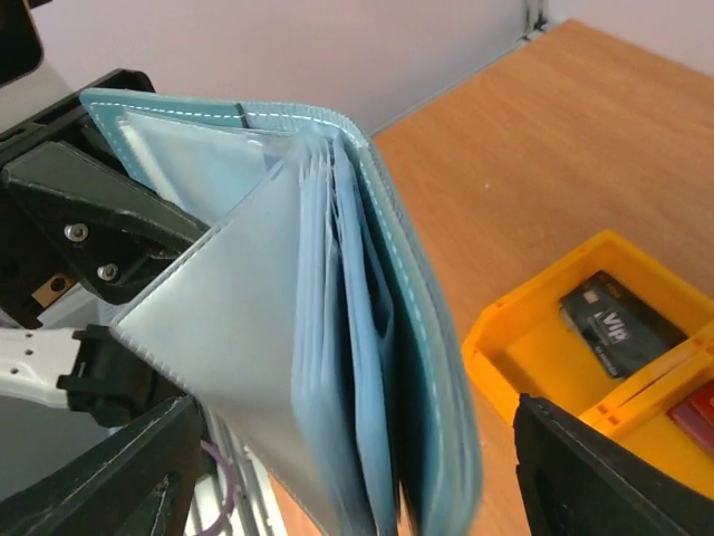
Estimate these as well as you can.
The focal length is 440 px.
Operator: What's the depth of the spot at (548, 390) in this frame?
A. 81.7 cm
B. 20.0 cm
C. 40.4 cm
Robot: C
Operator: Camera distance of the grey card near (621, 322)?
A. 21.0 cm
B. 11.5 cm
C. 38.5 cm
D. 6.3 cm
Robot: C
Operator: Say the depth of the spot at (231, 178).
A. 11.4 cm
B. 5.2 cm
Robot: A
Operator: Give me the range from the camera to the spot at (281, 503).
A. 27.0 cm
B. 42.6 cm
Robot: B
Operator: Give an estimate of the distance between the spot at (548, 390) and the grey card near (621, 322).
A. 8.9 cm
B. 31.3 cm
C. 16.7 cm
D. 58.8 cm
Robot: A
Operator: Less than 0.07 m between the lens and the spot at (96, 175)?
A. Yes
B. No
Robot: B
